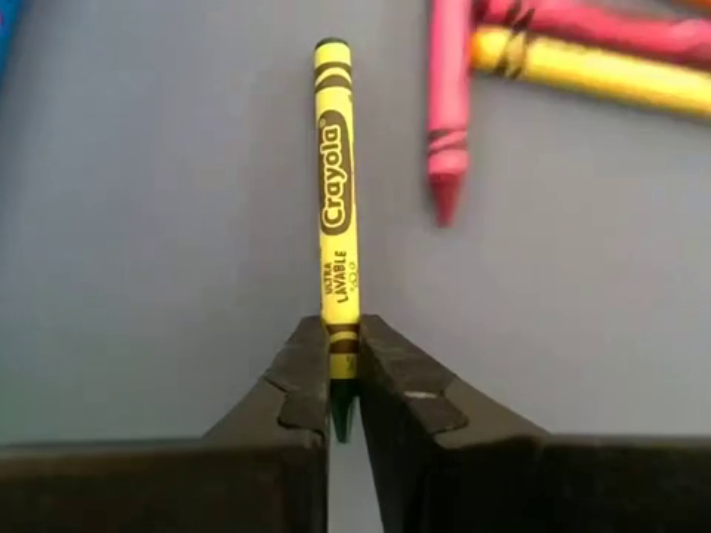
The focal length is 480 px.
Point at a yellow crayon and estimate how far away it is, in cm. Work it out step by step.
Position in the image: (335, 193)
Endpoints: (332, 39), (344, 441)
Apparent size = √((344 - 332)² + (441 - 39)²) = 402 px
Physical size ≈ 9.0 cm
Distance = focal length × physical size / apparent size = 480 × 9.0 / 402 = 10.7 cm
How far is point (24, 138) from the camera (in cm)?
12.0
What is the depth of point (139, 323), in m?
0.116
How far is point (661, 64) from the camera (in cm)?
11.8
